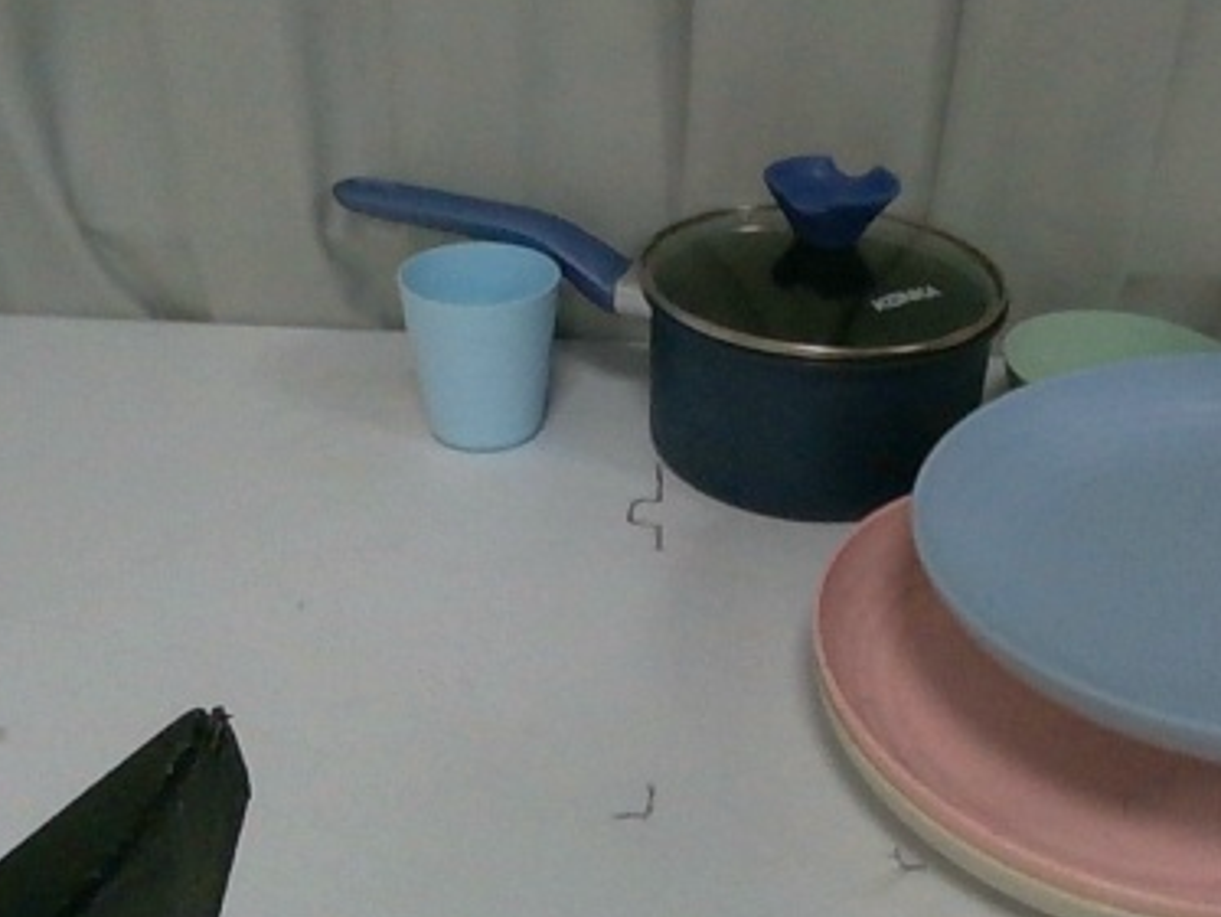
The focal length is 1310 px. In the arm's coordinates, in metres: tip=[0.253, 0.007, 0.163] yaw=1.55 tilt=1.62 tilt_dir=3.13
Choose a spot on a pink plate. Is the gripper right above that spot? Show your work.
Pink plate: at (1137, 840)
Going straight down, the gripper lands: below the image
Offset right in the image ~ 0.163 m
Offset up in the image ~ 0.229 m
Image right, in the arm's axes = (cos(yaw), sin(yaw)) = (cos(1.55), sin(1.55)) = (0.021, 1.000)
Image up, in the arm's axes = (-sin(yaw), cos(yaw)) = (-1.000, 0.021)
Move = offset right * image right + offset up * image up = 0.163 * (0.021, 1.000) + 0.229 * (-1.000, 0.021) = (-0.226, 0.168) m
Goal = tip + move = (0.253, 0.007) + (-0.226, 0.168) = (0.027, 0.175) m
Length of the move = sqrt((-0.226)**2 + 0.168**2) = 0.282 m
Lined up (within 0.02 m)? 0.282 >= 0.02, so no
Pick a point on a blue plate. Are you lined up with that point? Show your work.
Blue plate: at (1219, 546)
Going straight down, the gripper lands: below the image
Offset right in the image ~ 0.199 m
Offset up in the image ~ 0.296 m
Image right, in the arm's axes = (cos(yaw), sin(yaw)) = (cos(1.55), sin(1.55)) = (0.021, 1.000)
Image up, in the arm's axes = (-sin(yaw), cos(yaw)) = (-1.000, 0.021)
Move = offset right * image right + offset up * image up = 0.199 * (0.021, 1.000) + 0.296 * (-1.000, 0.021) = (-0.292, 0.205) m
Goal = tip + move = (0.253, 0.007) + (-0.292, 0.205) = (-0.039, 0.212) m
Length of the move = sqrt((-0.292)**2 + 0.205**2) = 0.357 m
Lined up (within 0.02 m)? 0.357 >= 0.02, so no
